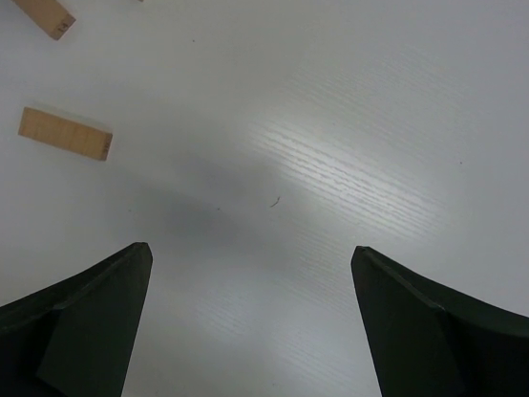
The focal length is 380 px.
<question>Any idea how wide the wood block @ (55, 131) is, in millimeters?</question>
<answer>24 mm</answer>
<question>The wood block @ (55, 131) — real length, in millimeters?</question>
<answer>78 mm</answer>
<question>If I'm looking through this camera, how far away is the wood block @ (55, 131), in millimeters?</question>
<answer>317 mm</answer>
